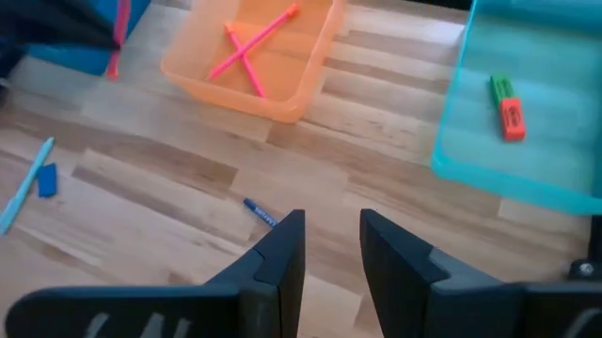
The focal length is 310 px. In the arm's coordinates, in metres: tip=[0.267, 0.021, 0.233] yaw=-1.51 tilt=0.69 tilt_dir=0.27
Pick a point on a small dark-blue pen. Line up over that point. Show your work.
Small dark-blue pen: at (261, 213)
Going straight down, the gripper lands at: (355, 254)
Offset right in the picture ≈ -0.111 m
Offset up in the picture ≈ 0.048 m
Picture right, in the arm's axes = (cos(yaw), sin(yaw)) = (cos(-1.51), sin(-1.51)) = (0.061, -0.998)
Picture up, in the arm's axes = (-sin(yaw), cos(yaw)) = (0.998, 0.061)
Move = offset right × picture right + offset up × picture up = -0.111 × (0.061, -0.998) + 0.048 × (0.998, 0.061) = (0.041, 0.114) m
Goal = tip + move = (0.267, 0.021) + (0.041, 0.114) = (0.308, 0.135) m
Length of the move = √(0.041² + 0.114²) = 0.121 m
Already lined up (within 0.02 m)? 0.121 ≥ 0.02, so no
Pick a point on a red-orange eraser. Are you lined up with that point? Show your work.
Red-orange eraser: at (506, 103)
Going straight down, the gripper lands at: (355, 254)
Offset right in the picture ≈ 0.187 m
Offset up in the picture ≈ 0.174 m
Picture right, in the arm's axes = (cos(yaw), sin(yaw)) = (cos(-1.51), sin(-1.51)) = (0.061, -0.998)
Picture up, in the arm's axes = (-sin(yaw), cos(yaw)) = (0.998, 0.061)
Move = offset right × picture right + offset up × picture up = 0.187 × (0.061, -0.998) + 0.174 × (0.998, 0.061) = (0.185, -0.176) m
Goal = tip + move = (0.267, 0.021) + (0.185, -0.176) = (0.452, -0.155) m
Length of the move = √(0.185² + (-0.176)²) = 0.255 m
Lined up (within 0.02 m)? 0.255 ≥ 0.02, so no
